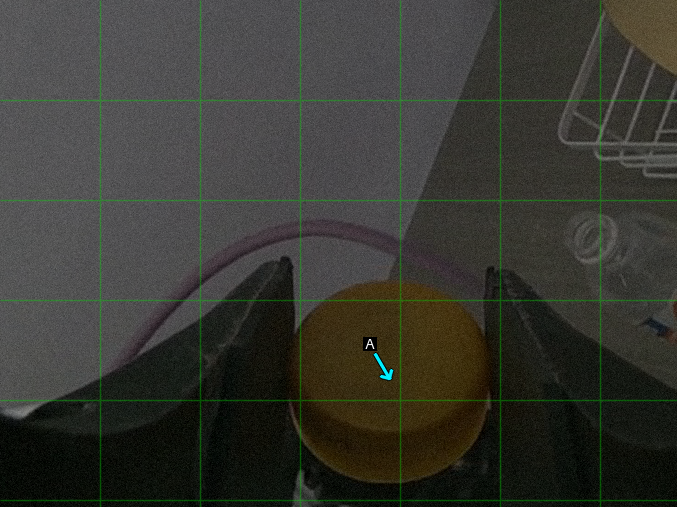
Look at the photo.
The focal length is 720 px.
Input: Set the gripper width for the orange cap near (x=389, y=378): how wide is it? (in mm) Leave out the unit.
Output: 36
